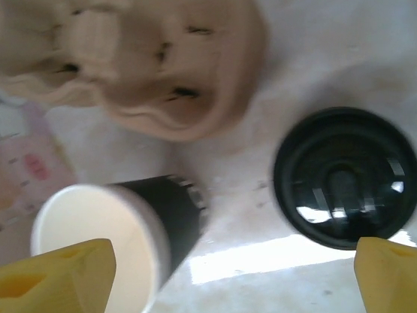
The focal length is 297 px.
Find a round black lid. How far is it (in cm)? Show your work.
Position in the image: (345, 175)
Endpoints: (277, 199), (415, 155)
Apparent span = √((415 - 277)² + (199 - 155)²) = 145 px
Real span ≈ 8.4 cm
Distance from the camera = focal length × real span / apparent span = 297 × 8.4 / 145 = 17.2 cm
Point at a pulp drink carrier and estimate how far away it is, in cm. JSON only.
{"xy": [143, 55], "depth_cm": 20.8}
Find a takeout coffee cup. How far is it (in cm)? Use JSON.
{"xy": [128, 235], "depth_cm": 16.3}
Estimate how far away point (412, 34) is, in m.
0.205
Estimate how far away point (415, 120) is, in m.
0.208
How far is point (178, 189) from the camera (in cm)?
22.6
